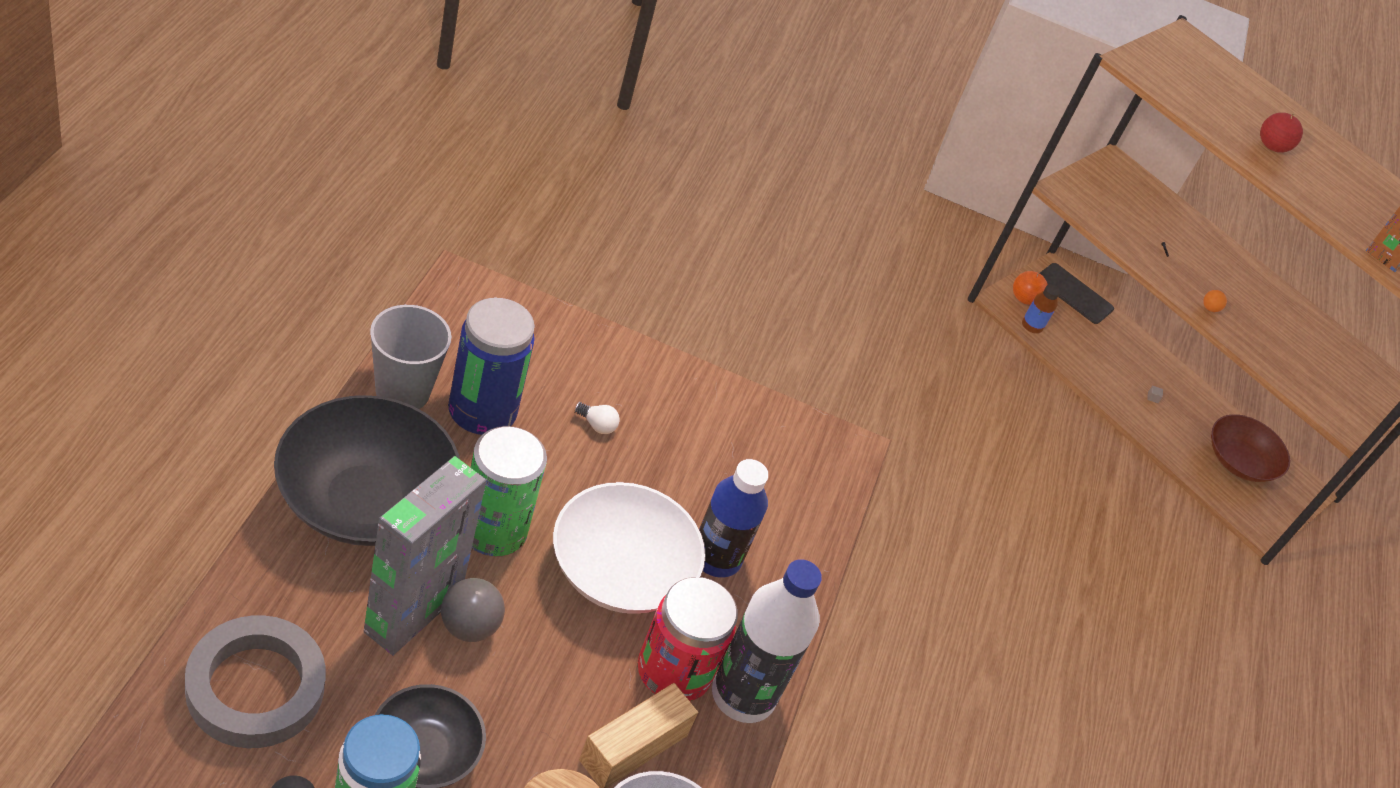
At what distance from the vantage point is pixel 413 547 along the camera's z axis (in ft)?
4.094

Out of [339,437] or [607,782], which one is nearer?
[607,782]

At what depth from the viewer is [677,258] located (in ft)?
9.762

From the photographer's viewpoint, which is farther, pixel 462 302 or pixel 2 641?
pixel 2 641

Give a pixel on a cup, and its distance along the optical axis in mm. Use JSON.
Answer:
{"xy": [412, 344], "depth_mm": 1555}

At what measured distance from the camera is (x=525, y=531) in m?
1.452

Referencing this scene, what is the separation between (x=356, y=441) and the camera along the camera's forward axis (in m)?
1.495

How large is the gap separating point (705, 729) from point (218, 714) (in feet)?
1.383

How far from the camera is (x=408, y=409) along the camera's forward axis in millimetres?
1492

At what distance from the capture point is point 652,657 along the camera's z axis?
4.503ft

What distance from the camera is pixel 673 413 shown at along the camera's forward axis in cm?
163.1

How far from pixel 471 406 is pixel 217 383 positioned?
115.5cm

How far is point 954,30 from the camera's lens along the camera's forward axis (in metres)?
3.727

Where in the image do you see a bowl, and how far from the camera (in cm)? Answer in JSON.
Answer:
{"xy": [626, 546], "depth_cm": 150.0}

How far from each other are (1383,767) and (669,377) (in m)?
1.616

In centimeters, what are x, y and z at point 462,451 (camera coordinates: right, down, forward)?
(-23.6, 5.7, 153.3)

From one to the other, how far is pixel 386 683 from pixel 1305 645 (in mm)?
1916

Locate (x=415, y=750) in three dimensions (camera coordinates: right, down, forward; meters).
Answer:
(-0.216, 0.270, 1.171)

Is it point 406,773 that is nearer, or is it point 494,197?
point 406,773
